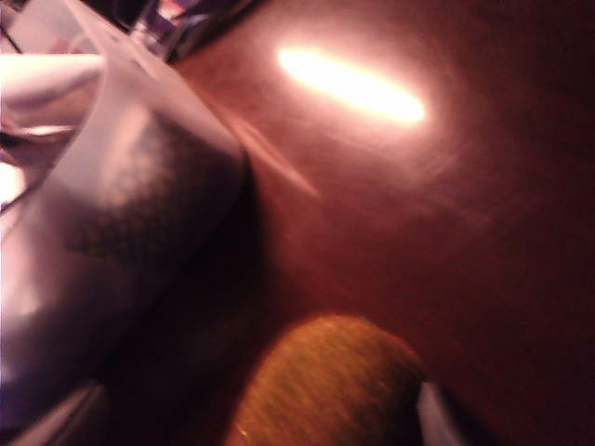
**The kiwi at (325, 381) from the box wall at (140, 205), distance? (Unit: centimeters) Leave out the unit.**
12.8

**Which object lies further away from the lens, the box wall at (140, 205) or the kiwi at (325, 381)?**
box wall

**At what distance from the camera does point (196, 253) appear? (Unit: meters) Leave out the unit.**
0.234

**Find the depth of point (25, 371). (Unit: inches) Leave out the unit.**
8.7

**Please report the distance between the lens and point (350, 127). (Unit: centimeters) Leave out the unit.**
20.2

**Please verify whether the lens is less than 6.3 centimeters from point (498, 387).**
no

